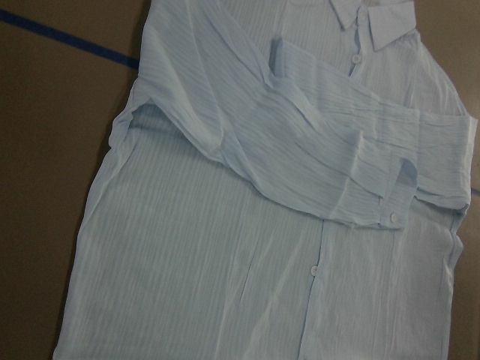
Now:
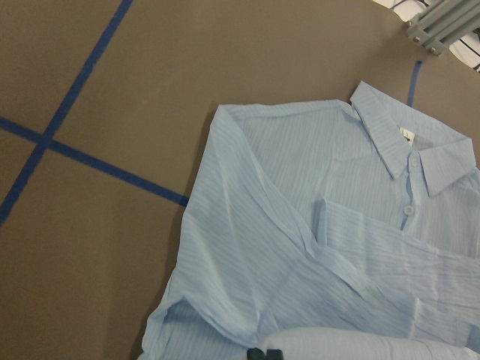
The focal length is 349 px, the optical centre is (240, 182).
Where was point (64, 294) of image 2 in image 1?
[8, 164]
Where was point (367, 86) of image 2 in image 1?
out of view
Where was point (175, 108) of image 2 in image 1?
out of view
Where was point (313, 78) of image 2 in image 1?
out of view
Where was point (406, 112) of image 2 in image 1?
out of view
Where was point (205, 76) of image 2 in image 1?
out of view
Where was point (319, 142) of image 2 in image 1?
out of view
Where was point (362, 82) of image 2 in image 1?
out of view
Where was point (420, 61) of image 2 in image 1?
out of view
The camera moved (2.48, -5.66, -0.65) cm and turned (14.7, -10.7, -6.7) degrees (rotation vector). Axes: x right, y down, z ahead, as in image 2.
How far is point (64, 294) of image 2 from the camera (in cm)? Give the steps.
In image 1: (8, 164)
Lens distortion: small
Corrected for the turn = (8, 164) rotated by (-14.7, 10.7, 6.7) degrees = (89, 231)
Disparity in y = 231 - 294 = -63 px
Pixels from centre = 231 - 182 = 49 px
Depth = (focal length * move down - pixels from centre * move ahead) / disparity = (349 * (-5.66) - 49 * (-0.65)) / (-63) = (-1975.34 - (-31.85)) / (-63) = -1943.49 / (-63) = 30.8 cm
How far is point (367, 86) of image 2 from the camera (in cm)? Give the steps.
In image 1: out of view, so can't triangulate
Depth ~ 48.5 cm
